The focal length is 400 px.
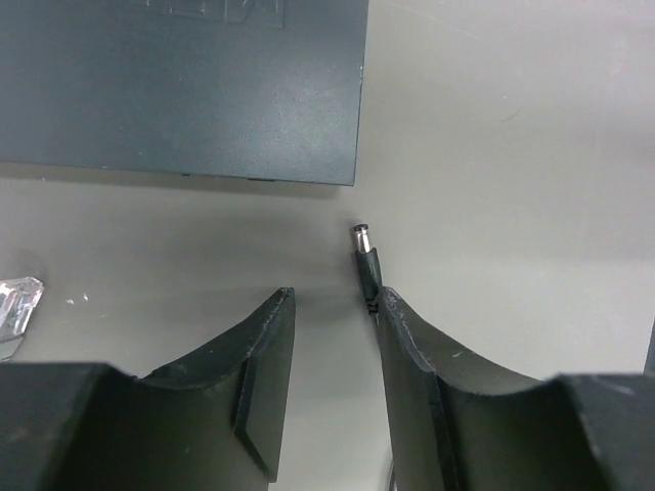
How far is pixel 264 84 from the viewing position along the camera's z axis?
113 mm

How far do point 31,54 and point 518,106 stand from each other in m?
0.156

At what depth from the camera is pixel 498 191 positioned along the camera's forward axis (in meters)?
0.155

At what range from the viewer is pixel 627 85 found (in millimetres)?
155

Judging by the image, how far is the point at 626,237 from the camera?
0.166 meters

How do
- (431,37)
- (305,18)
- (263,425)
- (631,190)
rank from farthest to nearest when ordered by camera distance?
1. (631,190)
2. (431,37)
3. (305,18)
4. (263,425)

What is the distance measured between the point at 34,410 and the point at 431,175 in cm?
13.9

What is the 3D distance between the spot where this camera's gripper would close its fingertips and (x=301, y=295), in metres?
0.013

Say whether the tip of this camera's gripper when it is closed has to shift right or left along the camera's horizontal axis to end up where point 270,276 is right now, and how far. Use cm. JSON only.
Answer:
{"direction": "left", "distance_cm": 2.4}

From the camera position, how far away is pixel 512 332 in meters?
0.166

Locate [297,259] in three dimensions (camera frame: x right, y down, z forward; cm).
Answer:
(-1.3, 0.5, 14.9)

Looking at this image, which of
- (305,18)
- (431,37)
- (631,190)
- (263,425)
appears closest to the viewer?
(263,425)

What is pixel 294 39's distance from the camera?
0.112 metres

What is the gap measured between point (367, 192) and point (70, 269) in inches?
4.29

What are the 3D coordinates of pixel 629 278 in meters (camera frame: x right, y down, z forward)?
(0.128, 0.014, 0.170)

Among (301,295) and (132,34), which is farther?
(301,295)

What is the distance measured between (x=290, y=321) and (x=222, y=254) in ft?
0.117

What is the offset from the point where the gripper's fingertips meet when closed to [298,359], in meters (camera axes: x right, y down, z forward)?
(-0.014, 0.025, 0.006)

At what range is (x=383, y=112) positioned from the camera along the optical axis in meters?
0.144

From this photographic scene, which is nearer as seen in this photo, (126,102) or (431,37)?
(126,102)

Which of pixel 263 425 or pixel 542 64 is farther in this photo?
pixel 542 64

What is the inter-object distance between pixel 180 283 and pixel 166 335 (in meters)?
0.020

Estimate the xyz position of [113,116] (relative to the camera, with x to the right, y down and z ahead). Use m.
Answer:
(-0.060, -0.035, 0.108)

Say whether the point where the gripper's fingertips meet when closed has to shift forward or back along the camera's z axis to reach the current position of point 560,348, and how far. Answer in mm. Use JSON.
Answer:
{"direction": "forward", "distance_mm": 22}

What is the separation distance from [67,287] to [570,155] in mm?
195

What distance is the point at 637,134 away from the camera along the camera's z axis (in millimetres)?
159

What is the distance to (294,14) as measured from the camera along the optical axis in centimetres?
11.0
